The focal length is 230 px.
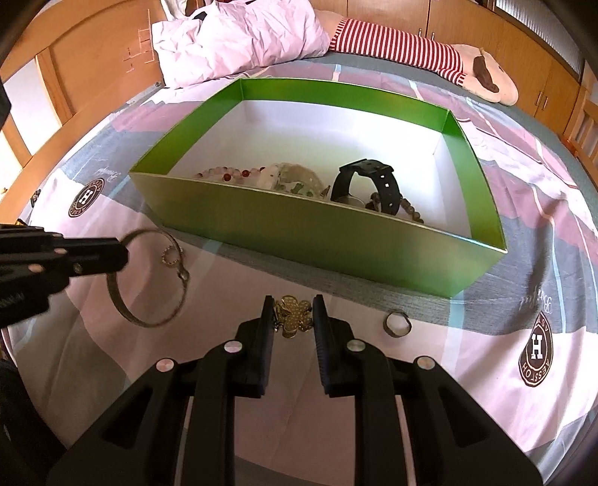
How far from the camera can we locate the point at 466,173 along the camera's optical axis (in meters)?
0.160

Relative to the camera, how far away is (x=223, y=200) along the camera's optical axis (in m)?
0.137

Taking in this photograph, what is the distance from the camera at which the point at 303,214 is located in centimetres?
12.7

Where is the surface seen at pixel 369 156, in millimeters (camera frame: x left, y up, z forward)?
(-83, 102, 251)

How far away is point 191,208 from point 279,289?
0.089m

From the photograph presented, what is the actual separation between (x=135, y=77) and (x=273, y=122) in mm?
543

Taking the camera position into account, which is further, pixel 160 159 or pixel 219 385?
pixel 160 159

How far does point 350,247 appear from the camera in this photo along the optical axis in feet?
0.459

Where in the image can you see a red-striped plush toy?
(404, 46)

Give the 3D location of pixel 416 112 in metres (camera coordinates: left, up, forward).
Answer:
(-0.142, 0.156, 0.218)

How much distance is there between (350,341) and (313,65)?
2.232 feet

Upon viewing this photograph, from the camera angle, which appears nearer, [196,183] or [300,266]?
[196,183]

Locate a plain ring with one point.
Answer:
(397,324)

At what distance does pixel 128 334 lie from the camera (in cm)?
14.1

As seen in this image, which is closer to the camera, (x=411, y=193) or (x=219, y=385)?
(x=219, y=385)

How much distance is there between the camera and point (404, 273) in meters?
0.146

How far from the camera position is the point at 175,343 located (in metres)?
0.142

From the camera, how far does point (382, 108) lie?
0.758 feet

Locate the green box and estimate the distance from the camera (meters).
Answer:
[299, 232], 0.142 meters

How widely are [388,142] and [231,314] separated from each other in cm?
26.7
